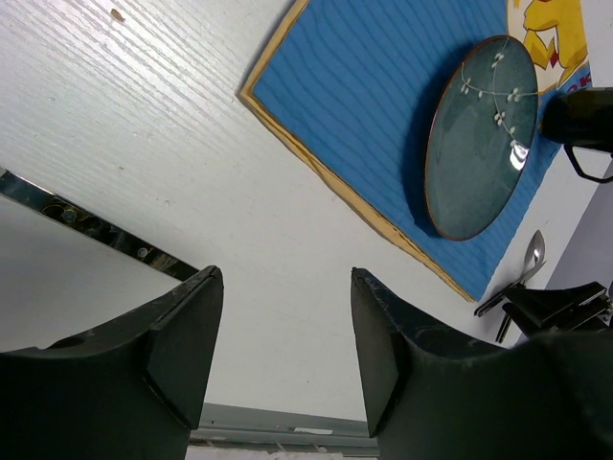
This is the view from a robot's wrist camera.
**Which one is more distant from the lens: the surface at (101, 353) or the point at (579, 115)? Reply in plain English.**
For the surface at (101, 353) versus the point at (579, 115), the deeper object is the point at (579, 115).

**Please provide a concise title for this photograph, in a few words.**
Dark plate on a blue mat

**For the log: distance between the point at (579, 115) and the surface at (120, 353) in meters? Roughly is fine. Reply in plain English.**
Going straight from the point at (579, 115) to the surface at (120, 353) covers 0.60 meters.

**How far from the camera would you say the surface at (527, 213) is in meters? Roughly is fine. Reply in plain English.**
The z-distance from the camera to the surface at (527, 213) is 0.59 meters.

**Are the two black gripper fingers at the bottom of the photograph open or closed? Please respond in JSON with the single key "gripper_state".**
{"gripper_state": "open"}

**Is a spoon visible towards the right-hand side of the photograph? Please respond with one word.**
Yes

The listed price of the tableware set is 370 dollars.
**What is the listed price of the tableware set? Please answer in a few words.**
370 dollars

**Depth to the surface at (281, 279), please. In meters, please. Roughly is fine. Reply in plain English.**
The surface at (281, 279) lies at roughly 0.32 meters from the camera.

